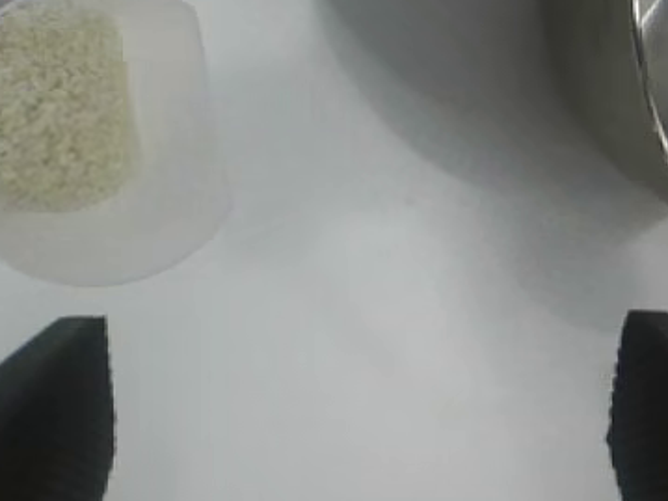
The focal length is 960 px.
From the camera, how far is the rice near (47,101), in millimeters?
290 mm
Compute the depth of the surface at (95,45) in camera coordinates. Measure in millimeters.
292 mm
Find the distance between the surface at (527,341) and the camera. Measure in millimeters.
404 mm
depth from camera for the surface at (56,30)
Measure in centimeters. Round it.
29 cm
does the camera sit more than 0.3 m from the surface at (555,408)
yes
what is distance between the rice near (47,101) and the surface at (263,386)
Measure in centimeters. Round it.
13 cm
